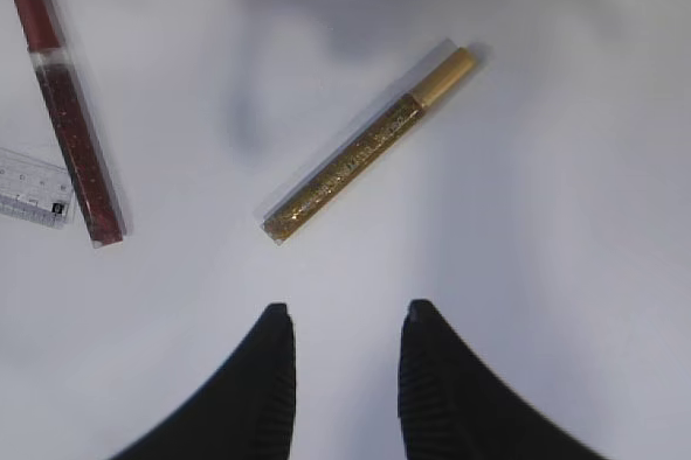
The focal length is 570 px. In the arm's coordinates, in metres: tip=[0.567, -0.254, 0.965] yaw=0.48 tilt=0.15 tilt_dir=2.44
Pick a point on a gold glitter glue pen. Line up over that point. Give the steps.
Gold glitter glue pen: pixel (408, 110)
Spot straight below the gripper: (357, 157)
Offset right in the image ≈ 0.024 m
Offset up in the image ≈ 0.022 m
Image right, in the arm's axes = (cos(yaw), sin(yaw)) = (cos(0.48), sin(0.48)) = (0.887, 0.462)
Image up, in the arm's axes = (-sin(yaw), cos(yaw)) = (-0.462, 0.887)
Move = offset right * image right + offset up * image up = 0.024 * (0.887, 0.462) + 0.022 * (-0.462, 0.887) = (0.011, 0.031) m
Goal = tip + move = (0.567, -0.254) + (0.011, 0.031) = (0.578, -0.223) m
Length of the move = sqrt(0.011^2 + 0.031^2) = 0.033 m
Lined up already (within 0.02 m)? 0.033 >= 0.02, so no
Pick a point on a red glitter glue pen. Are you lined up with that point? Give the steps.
Red glitter glue pen: pixel (52, 63)
Spot straight below the gripper: (357, 157)
Offset right in the image ≈ -0.147 m
Offset up in the image ≈ 0.043 m
Image right, in the arm's axes = (cos(yaw), sin(yaw)) = (cos(0.48), sin(0.48)) = (0.887, 0.462)
Image up, in the arm's axes = (-sin(yaw), cos(yaw)) = (-0.462, 0.887)
Move = offset right * image right + offset up * image up = -0.147 * (0.887, 0.462) + 0.043 * (-0.462, 0.887) = (-0.150, -0.030) m
Goal = tip + move = (0.567, -0.254) + (-0.150, -0.030) = (0.417, -0.284) m
Length of the move = sqrt((-0.150)^2 + (-0.030)^2) = 0.153 m
Lined up (within 0.02 m)? 0.153 >= 0.02, so no
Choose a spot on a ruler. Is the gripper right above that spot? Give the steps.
Ruler: pixel (18, 186)
Spot straight below the gripper: (357, 157)
Offset right in the image ≈ -0.172 m
Offset up in the image ≈ -0.017 m
Image right, in the arm's axes = (cos(yaw), sin(yaw)) = (cos(0.48), sin(0.48)) = (0.887, 0.462)
Image up, in the arm's axes = (-sin(yaw), cos(yaw)) = (-0.462, 0.887)
Move = offset right * image right + offset up * image up = -0.172 * (0.887, 0.462) + (-0.017) * (-0.462, 0.887) = (-0.145, -0.095) m
Goal = tip + move = (0.567, -0.254) + (-0.145, -0.095) = (0.422, -0.349) m
Length of the move = sqrt((-0.145)^2 + (-0.095)^2) = 0.173 m
Lined up (within 0.02 m)? 0.173 >= 0.02, so no
